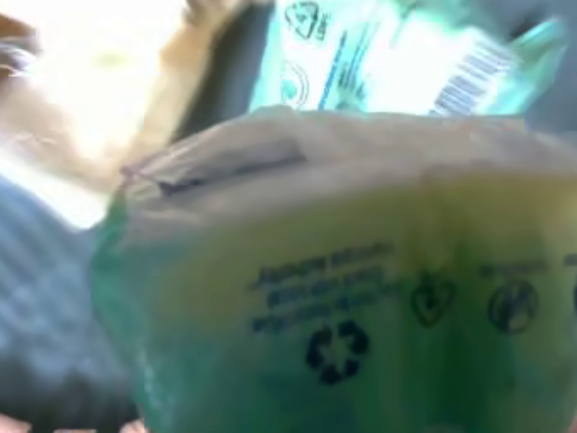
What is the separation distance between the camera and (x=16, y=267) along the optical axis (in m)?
0.213

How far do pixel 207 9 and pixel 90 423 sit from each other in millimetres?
175

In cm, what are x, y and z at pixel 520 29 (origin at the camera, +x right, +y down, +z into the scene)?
(6.8, -5.5, 15.4)

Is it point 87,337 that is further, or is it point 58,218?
point 87,337

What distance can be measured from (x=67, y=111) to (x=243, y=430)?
108 mm

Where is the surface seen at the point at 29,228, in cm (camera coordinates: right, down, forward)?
(-8.9, 0.4, 20.5)

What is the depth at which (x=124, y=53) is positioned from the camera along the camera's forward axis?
0.129 metres

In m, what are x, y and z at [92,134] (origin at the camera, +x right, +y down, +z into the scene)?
(-0.048, -0.020, 0.145)

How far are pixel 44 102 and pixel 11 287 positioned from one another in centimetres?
10.2

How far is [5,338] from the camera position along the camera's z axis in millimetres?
228

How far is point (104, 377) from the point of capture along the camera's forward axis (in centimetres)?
23.1

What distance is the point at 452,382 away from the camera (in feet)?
0.202

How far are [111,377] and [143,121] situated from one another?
130 millimetres

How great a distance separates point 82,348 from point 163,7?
6.06 inches

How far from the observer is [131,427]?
0.218m

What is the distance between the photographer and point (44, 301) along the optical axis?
8.63 inches

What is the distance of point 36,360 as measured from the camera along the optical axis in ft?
0.756

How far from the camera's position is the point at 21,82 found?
0.141m

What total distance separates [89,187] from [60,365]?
10.1cm
